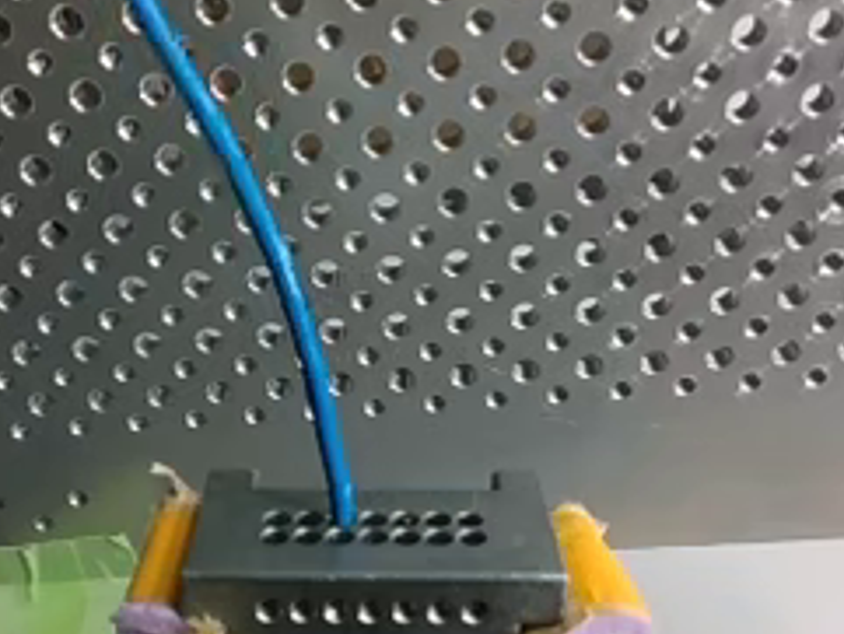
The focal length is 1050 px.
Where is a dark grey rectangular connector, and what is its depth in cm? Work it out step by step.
Position in the image: (443, 572)
Edge pixels: (191, 556), (559, 560)
Size in the image = sqrt((559 - 191)^2 + (560 - 556)^2) = 368 px
Physical size: about 3.9 cm
Distance = focal length * physical size / size in the image = 1050 * 3.9 / 368 = 11.1 cm
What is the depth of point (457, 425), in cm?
34.8
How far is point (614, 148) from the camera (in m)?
0.296
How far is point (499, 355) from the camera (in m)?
0.333
